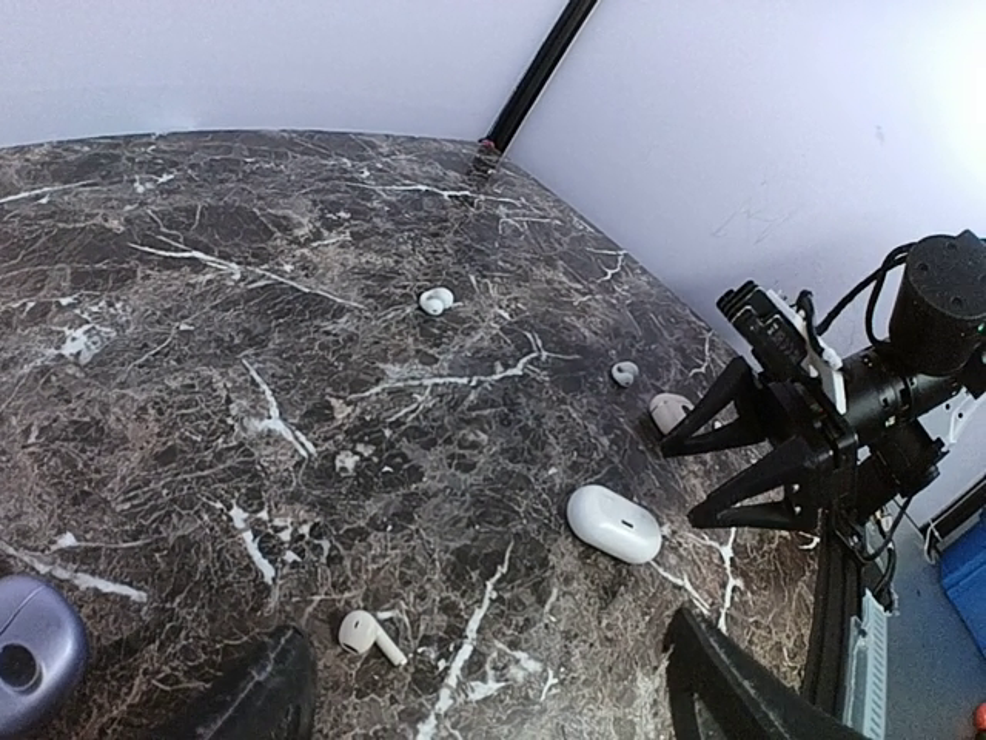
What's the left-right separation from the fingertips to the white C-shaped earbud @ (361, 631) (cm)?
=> Left: 5.1 cm
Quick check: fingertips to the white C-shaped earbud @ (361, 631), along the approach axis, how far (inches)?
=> 2.8 in
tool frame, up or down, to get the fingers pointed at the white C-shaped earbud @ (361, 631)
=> Down
